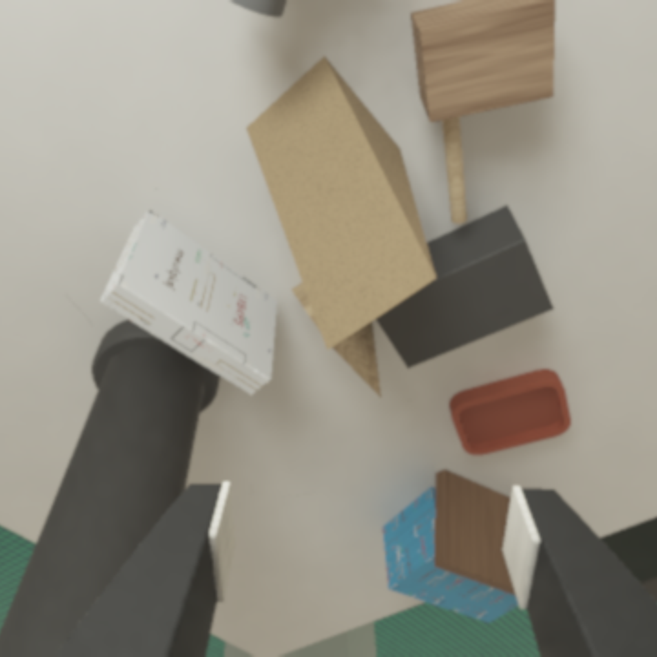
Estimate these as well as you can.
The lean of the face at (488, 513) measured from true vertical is 15 deg.
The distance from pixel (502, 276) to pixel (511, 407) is 16 centimetres.
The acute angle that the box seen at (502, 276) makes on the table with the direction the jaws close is 29 deg.
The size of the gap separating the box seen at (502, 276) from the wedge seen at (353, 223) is 5 centimetres.
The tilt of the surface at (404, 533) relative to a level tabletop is 90 deg.
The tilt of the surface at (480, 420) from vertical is 90 deg.
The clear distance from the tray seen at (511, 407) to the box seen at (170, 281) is 16 centimetres.
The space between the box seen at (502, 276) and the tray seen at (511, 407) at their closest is 8 centimetres.
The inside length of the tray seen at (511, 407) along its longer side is 8 centimetres.
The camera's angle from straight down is 39 deg.
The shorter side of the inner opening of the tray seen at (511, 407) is 5 centimetres.
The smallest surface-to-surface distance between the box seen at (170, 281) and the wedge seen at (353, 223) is 7 centimetres.
